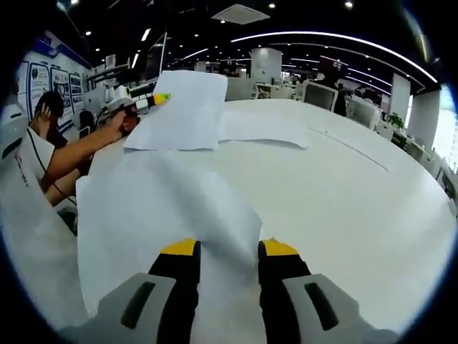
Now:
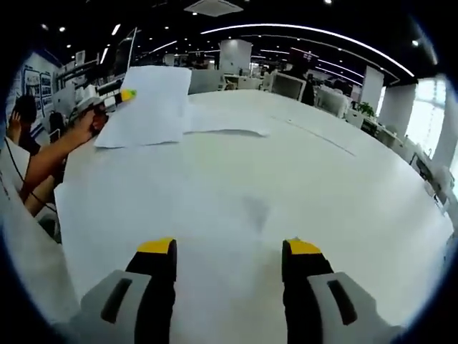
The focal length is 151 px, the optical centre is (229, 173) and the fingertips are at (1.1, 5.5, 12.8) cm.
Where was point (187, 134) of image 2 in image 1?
[222, 142]
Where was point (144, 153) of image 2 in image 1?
[175, 157]
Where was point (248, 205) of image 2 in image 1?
[280, 215]
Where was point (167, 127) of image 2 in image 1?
[201, 134]
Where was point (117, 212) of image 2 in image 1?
[141, 214]
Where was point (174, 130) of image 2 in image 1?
[209, 136]
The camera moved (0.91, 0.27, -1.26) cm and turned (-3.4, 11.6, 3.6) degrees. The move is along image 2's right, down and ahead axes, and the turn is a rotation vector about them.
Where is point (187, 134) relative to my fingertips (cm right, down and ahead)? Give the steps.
Same point in image 1: (222, 142)
Lens distortion: small
Corrected for the turn = (222, 142) rotated by (3.4, -11.6, -3.6) degrees = (188, 133)
Disparity in x = 188 − 187 = 1 px, too small to triangulate
Estimated depth ≈ 29.3 cm
Right of the camera ≈ -8.6 cm
Down from the camera ≈ -8.1 cm
From the fingertips = (right, down, depth) − fingertips = (-8.6, -8.1, 29.3) − (1.1, 5.5, 12.8) = (-9.7, -13.6, 16.5) cm
Between the fingers? no
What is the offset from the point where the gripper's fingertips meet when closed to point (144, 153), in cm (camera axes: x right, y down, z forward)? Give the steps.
Same point in image 1: (175, 157)
Lens distortion: too large to triangulate
Estimated depth ≈ 23.0 cm
Right of the camera ≈ -14.7 cm
Down from the camera ≈ -3.5 cm
From the fingertips = (right, down, depth) − fingertips = (-14.7, -3.5, 23.0) − (1.1, 5.5, 12.8) = (-15.8, -9.0, 10.2) cm
Between the fingers? no
